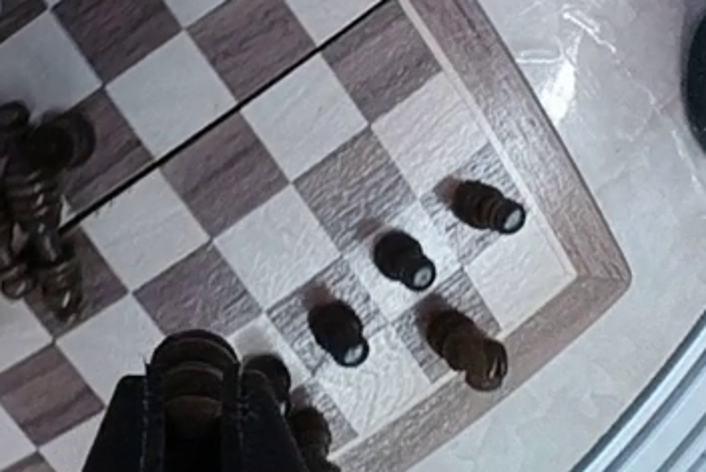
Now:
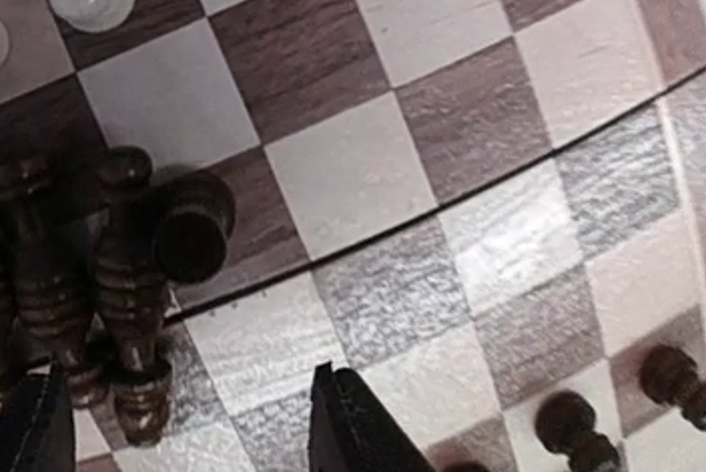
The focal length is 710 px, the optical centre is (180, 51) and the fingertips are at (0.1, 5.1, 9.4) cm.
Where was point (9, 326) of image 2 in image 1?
out of view
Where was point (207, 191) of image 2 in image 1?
[68, 119]
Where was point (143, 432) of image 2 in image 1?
[67, 309]
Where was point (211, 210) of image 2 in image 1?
[68, 127]
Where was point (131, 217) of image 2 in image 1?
[22, 146]
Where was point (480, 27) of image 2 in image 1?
out of view
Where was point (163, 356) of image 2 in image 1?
[70, 250]
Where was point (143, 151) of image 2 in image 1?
[23, 104]
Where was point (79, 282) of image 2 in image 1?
out of view
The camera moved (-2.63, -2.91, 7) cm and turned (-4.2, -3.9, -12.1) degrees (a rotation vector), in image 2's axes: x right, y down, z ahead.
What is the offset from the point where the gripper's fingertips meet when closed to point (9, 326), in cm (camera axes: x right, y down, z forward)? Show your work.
Same point in image 1: out of view, so can't triangulate
Estimated depth ≈ 14.0 cm
Right of the camera ≈ -3.6 cm
Down from the camera ≈ 5.8 cm
Offset = (right, down, depth) - fingertips = (-3.6, 5.8, 14.0) - (0.1, 5.1, 9.4) = (-3.7, 0.7, 4.6) cm
Would the fingertips close on that exact spot? no
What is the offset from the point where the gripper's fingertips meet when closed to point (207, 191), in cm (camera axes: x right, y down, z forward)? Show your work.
Same point in image 1: (68, 119)
Lens distortion: small
Without the rotation = (68, 119) rotated by (4.2, 3.9, 12.1) degrees = (111, 47)
Shift in y = 47 - 191 = -144 px
Pixels from centre = 47 - 51 = -4 px
Depth = (focal length × move down - pixels from centre × move ahead) / shift = (710 × (-2.91) - (-4) × 7) / (-144) = (-2066.1 - (-28)) / (-144) = -2038.1 / (-144) = 14.2 cm
Right of the camera = (x - centre x) × depth / focal length = (207 - 180) × 14.2 / 710 = 0.5 cm
Down from the camera = (y - centre y) × depth / focal length = (191 - 51) × 14.2 / 710 = 2.8 cm
Offset = (right, down, depth) - fingertips = (0.5, 2.8, 14.2) - (0.1, 5.1, 9.4) = (0.4, -2.3, 4.8) cm
Would the fingertips close on that exact spot? no
